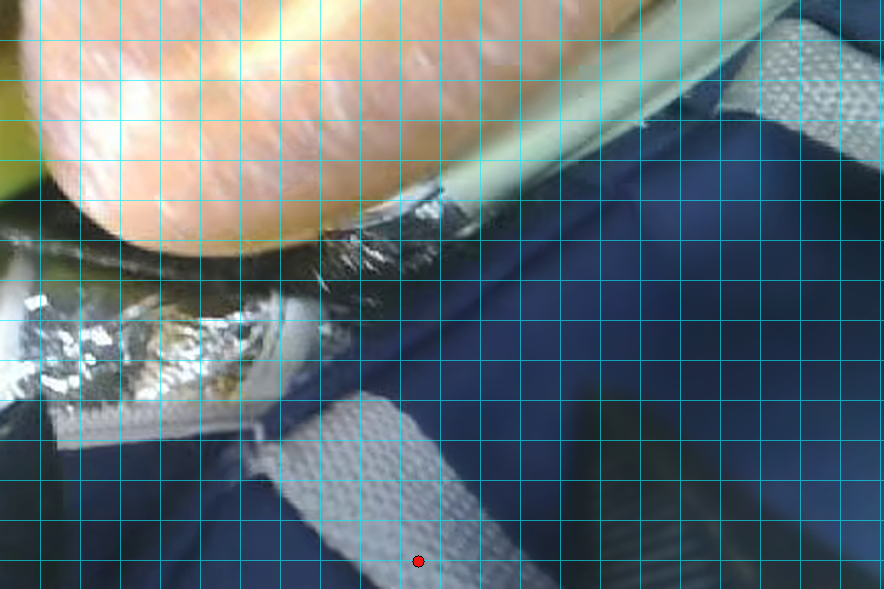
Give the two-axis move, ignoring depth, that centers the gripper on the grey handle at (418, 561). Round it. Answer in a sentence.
The sideways and vertical offset from the gripper's axis to the grey handle at (418, 561) is 0.01 m to the right and 0.00 m down.
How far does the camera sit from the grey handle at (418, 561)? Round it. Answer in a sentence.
The z-distance from the camera to the grey handle at (418, 561) is 0.11 m.
